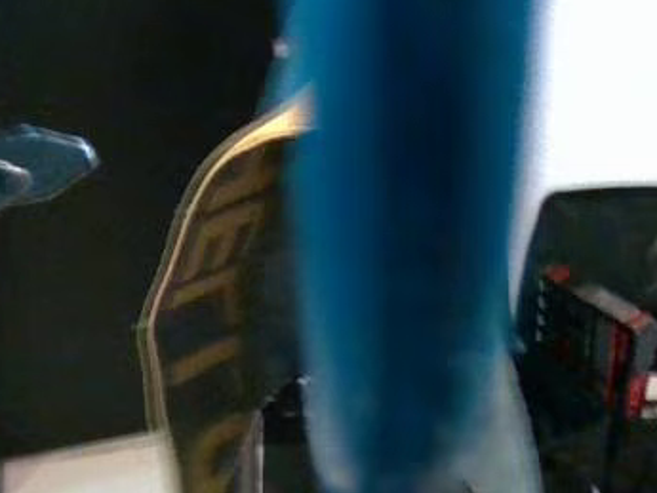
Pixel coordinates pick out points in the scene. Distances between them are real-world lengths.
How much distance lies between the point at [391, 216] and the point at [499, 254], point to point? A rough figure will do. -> 1 cm
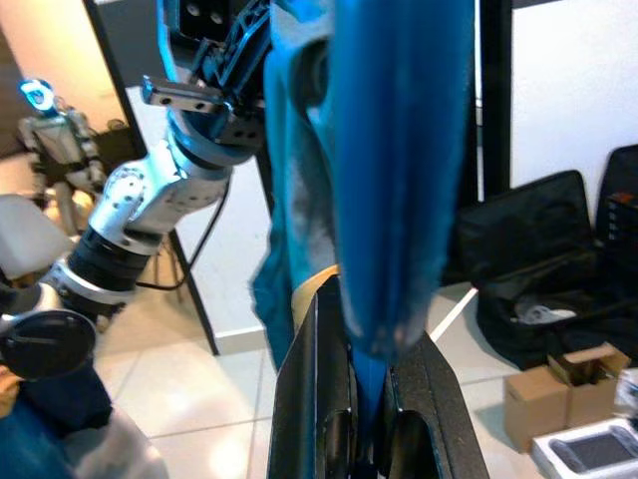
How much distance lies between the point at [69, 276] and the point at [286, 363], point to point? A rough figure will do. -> 33 cm
